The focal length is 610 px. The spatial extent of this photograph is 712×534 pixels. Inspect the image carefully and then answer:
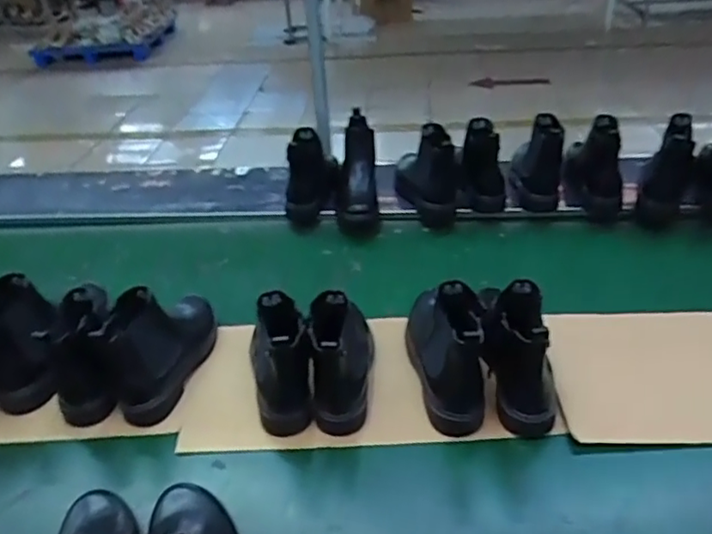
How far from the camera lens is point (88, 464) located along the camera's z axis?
0.82m

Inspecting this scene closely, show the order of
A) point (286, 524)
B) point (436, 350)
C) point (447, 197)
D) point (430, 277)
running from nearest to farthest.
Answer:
point (286, 524) < point (436, 350) < point (430, 277) < point (447, 197)

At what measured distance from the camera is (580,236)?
1.20 m

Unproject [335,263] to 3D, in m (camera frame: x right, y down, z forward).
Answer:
(-0.039, -0.006, 1.157)

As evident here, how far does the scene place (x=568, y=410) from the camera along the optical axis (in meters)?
1.06

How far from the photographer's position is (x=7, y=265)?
4.287ft

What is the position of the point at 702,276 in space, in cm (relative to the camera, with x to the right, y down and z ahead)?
(67.1, 1.7, 117.3)

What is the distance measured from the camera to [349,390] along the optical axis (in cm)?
81.7

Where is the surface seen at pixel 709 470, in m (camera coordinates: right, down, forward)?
(0.435, 0.251, 0.745)

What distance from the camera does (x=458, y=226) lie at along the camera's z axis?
128.1 centimetres

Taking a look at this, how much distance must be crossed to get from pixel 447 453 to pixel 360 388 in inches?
5.58

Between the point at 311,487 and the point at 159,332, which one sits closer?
the point at 311,487

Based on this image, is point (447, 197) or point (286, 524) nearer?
point (286, 524)

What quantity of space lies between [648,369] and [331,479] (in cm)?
59.2

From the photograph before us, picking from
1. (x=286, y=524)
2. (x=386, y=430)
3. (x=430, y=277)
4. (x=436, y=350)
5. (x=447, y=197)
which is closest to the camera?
(x=286, y=524)

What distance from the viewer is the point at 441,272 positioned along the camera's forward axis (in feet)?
3.78

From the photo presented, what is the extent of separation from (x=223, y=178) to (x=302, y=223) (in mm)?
289

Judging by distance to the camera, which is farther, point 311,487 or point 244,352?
point 244,352

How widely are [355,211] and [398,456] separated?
0.54 metres

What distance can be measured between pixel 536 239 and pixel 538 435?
498 mm

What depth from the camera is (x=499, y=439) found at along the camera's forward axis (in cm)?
80.0

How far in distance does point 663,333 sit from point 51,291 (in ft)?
3.75

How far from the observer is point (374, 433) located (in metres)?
0.95
